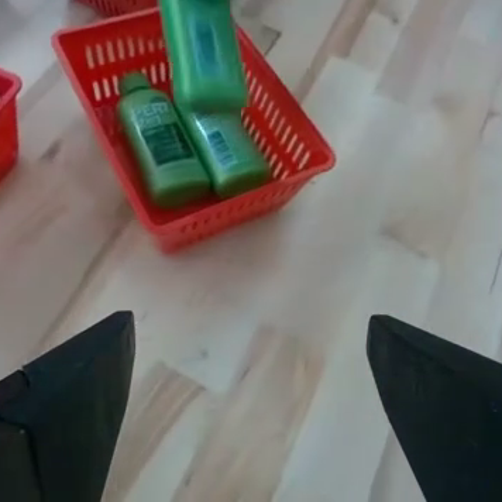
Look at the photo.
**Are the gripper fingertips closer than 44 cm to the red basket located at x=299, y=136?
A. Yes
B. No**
A

